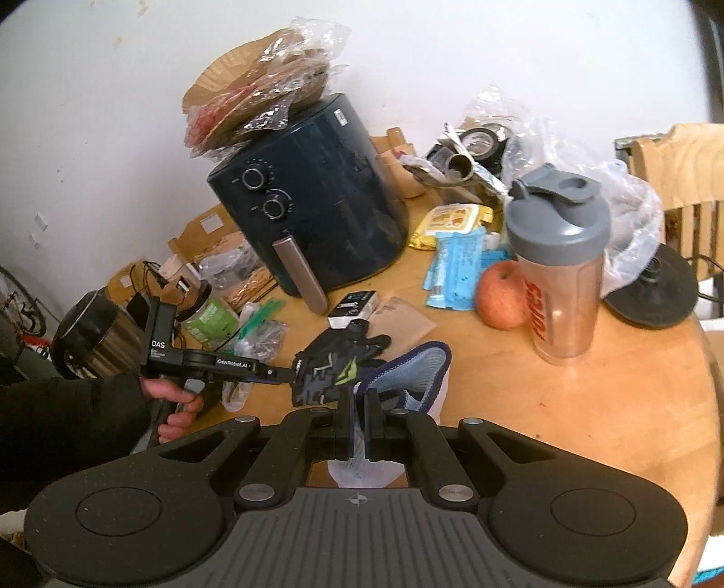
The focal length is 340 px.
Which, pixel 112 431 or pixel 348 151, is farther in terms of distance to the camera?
pixel 348 151

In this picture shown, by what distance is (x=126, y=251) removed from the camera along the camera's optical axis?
105.4 cm

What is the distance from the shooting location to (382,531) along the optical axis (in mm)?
52

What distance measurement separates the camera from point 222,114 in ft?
1.098

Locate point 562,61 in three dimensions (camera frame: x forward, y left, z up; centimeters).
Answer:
(47.7, -44.2, 54.5)

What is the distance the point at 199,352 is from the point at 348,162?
0.313 metres

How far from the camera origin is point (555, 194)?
7.34 inches

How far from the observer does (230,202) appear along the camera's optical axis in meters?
0.466

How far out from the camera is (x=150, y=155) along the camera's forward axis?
0.783 metres

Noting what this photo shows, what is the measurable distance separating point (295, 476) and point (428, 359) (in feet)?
0.325

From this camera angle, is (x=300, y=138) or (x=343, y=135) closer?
(x=300, y=138)

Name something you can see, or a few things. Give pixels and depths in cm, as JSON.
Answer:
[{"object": "dark air fryer", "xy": [316, 217], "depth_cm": 45.9}, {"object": "gloves", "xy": [335, 367], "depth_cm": 41.1}, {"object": "white sock", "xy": [407, 375], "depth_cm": 15.4}, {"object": "apple", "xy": [500, 294], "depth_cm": 33.4}, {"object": "shaker bottle", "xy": [561, 271], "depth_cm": 21.2}]

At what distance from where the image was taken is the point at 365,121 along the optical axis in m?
0.669

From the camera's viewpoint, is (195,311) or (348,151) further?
(195,311)

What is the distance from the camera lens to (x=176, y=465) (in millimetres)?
62

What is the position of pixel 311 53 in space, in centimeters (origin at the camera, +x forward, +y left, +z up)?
(34.9, 6.0, 34.4)

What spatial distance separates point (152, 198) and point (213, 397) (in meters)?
0.756

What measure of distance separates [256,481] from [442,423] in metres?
0.291
